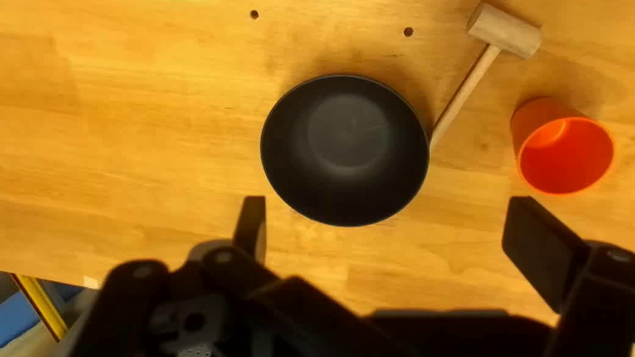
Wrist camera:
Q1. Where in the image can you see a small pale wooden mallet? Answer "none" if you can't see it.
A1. 503,30

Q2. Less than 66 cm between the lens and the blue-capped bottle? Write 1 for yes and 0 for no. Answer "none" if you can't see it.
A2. none

